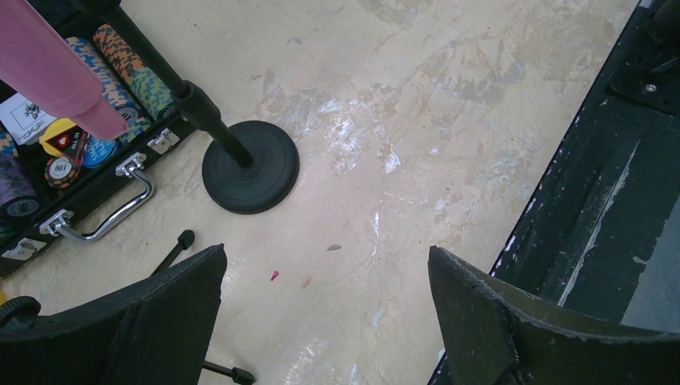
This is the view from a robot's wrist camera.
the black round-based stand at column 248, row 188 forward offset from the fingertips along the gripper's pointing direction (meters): 0.170
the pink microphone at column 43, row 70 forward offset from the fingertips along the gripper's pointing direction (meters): 0.068
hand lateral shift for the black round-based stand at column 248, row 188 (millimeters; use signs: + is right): -94
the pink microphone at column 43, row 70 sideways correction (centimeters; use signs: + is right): -13.2
